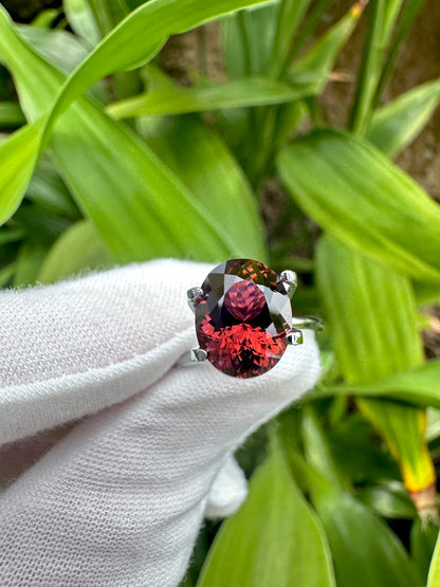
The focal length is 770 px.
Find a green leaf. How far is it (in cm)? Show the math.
Location: (376, 345)
Edge pixels: (333, 239), (422, 489)
Apparent span = √((422 - 333)² + (489 - 239)²) = 265 px
Physical span ≈ 8.5 cm
Distance = focal length × physical span / apparent span = 770 × 8.5 / 265 = 24.7 cm
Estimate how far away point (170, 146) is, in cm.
23.3
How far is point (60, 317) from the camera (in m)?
0.163
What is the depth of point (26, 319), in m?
0.160
